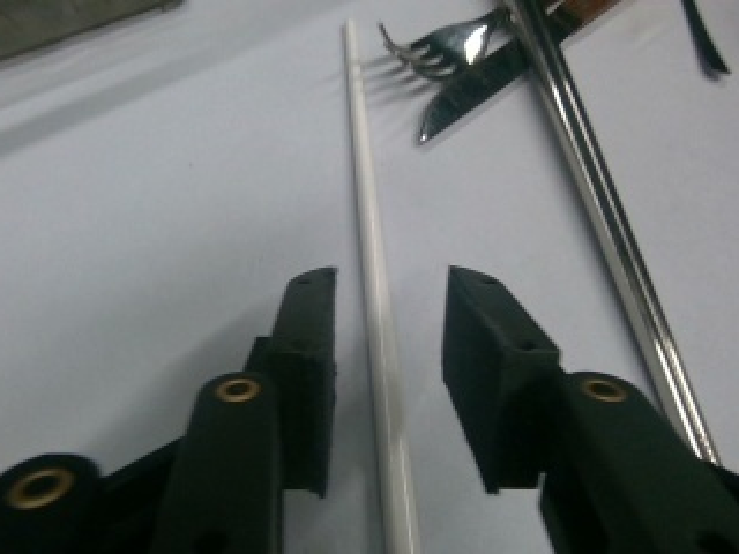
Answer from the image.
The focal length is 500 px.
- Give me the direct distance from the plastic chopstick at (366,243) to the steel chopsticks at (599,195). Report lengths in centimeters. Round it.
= 8
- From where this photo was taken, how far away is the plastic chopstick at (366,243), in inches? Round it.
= 6
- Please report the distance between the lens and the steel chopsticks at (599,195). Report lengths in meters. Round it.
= 0.17
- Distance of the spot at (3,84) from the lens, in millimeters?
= 146
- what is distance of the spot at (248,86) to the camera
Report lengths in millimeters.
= 167
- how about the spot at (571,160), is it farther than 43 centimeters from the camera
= Nope.
